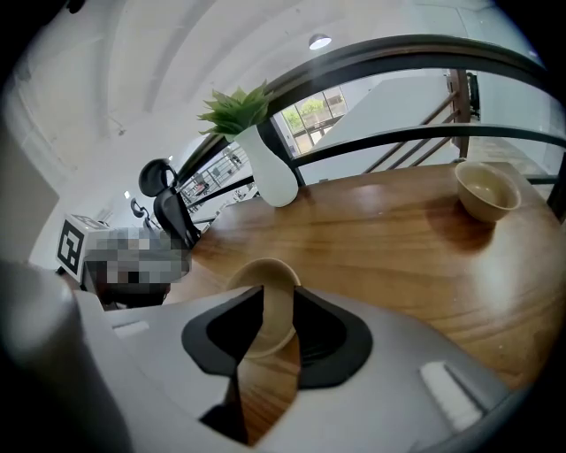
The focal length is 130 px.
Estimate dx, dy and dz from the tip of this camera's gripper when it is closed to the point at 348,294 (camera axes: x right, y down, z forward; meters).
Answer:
(0.093, 0.038, 0.037)

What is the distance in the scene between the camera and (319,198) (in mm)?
307

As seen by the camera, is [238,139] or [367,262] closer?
[367,262]

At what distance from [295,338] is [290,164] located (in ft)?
1.510

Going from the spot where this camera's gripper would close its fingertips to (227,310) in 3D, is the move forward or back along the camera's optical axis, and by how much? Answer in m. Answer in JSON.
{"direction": "back", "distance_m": 0.045}

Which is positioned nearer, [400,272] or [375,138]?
[400,272]

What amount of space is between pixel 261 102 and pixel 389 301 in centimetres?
37.3

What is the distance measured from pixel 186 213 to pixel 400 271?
1137mm

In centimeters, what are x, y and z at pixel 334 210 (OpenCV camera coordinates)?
(11.1, -2.2, 25.7)

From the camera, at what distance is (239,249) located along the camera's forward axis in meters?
0.322

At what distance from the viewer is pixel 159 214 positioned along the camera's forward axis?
0.445m

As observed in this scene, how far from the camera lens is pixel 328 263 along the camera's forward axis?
18.9cm

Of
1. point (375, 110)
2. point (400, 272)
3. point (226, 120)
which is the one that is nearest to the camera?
point (400, 272)

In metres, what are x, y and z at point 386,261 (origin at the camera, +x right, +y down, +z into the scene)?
(0.140, 0.053, 0.144)

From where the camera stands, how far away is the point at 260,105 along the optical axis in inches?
8.48

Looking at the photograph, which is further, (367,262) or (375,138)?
(375,138)

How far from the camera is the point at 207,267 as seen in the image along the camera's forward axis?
0.336 metres

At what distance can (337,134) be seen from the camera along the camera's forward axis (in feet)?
4.881

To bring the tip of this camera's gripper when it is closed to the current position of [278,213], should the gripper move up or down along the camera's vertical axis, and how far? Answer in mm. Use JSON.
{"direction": "up", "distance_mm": 72}

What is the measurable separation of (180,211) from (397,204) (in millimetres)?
1107

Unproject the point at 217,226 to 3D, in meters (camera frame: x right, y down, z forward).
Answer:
(-0.247, 0.020, 0.504)

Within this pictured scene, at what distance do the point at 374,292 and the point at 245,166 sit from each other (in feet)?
20.261

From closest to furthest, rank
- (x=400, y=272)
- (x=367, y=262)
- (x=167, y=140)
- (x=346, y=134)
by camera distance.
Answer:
1. (x=400, y=272)
2. (x=367, y=262)
3. (x=346, y=134)
4. (x=167, y=140)

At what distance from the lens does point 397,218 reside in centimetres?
17.2

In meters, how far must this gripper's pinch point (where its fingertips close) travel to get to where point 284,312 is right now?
0.081

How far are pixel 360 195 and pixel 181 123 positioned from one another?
5.574 m

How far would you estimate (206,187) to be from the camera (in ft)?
15.686
